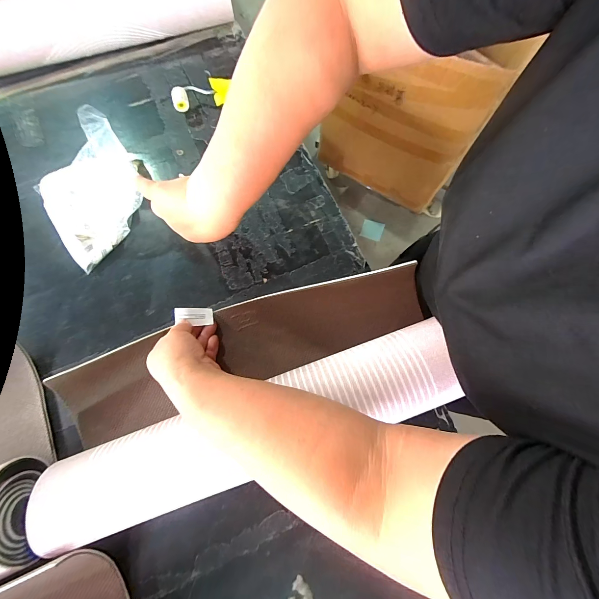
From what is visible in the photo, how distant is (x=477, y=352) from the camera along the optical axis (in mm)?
209

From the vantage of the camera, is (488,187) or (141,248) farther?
(141,248)

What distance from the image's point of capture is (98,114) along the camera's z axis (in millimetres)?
440

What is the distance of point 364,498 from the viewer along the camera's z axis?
194 millimetres

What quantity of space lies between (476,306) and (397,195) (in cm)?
110.6

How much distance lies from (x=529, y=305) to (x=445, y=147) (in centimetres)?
88.7

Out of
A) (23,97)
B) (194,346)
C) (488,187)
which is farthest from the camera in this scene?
(23,97)

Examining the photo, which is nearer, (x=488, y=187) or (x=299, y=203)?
(x=488, y=187)

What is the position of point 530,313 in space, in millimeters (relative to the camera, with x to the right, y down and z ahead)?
(140, 8, 168)

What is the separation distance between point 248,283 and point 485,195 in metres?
0.316

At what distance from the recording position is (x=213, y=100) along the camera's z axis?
1.707ft

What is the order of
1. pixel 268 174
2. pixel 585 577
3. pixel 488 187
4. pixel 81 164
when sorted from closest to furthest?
pixel 585 577 → pixel 488 187 → pixel 268 174 → pixel 81 164

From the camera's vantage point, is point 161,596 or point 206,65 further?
point 206,65

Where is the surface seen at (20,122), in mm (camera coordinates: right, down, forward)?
(-511, -324, 514)

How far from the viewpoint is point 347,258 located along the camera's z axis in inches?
16.99

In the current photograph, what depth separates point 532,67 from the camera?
170 mm

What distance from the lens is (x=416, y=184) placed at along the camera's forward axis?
105.4 centimetres

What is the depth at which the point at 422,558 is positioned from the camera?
7.10 inches

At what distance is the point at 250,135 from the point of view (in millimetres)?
243

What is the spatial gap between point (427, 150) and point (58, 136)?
3.094 feet

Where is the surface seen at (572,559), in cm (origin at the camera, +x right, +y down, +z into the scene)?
(11.7, 11.1, 12.0)

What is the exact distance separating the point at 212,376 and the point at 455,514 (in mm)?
219

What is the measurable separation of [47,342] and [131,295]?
131 millimetres
